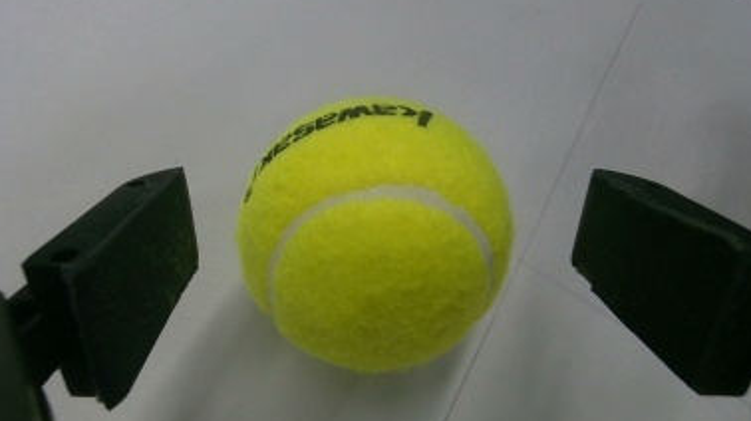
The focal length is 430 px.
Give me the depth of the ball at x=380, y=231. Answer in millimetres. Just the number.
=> 78
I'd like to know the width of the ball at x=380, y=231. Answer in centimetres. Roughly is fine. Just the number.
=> 6
